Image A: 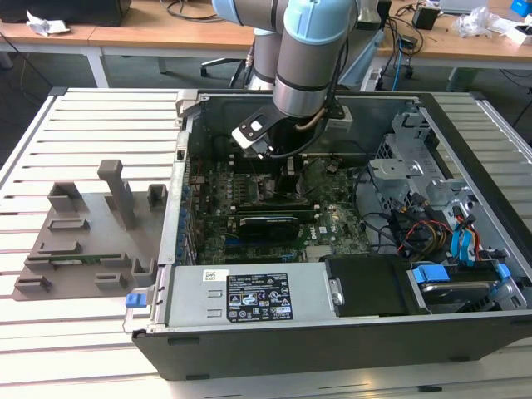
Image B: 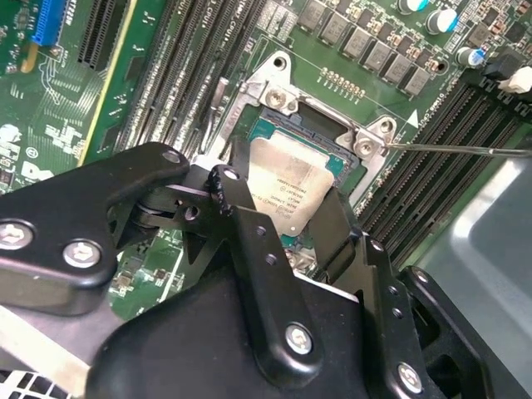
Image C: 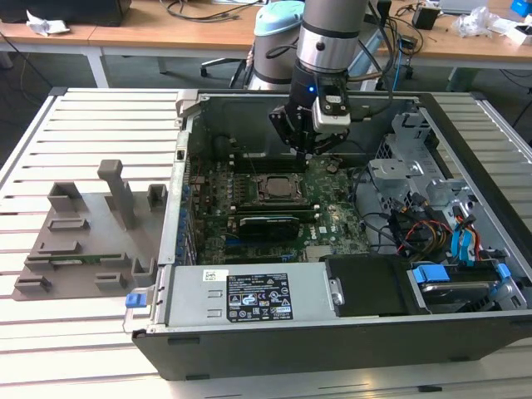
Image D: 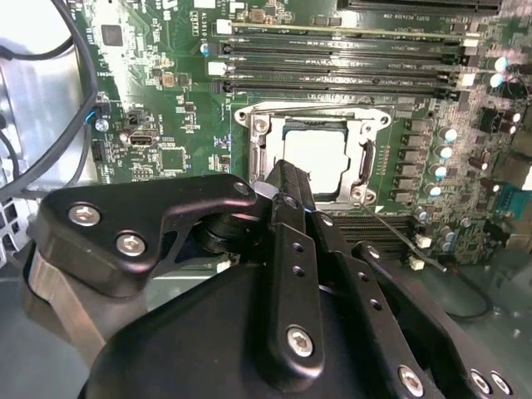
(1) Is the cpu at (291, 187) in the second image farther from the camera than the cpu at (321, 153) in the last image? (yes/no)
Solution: no
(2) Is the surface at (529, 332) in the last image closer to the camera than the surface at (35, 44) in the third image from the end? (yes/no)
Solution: no
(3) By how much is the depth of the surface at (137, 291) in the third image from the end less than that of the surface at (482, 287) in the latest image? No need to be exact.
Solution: 6 cm
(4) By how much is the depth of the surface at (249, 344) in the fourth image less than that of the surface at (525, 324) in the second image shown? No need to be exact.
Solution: 6 cm
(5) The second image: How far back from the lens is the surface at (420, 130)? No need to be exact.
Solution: 15 cm
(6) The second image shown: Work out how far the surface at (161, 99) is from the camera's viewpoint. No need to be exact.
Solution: 14 cm
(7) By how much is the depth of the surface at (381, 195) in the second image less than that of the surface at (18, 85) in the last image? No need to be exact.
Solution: 4 cm
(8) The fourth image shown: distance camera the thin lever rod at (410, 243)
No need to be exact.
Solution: 25 cm
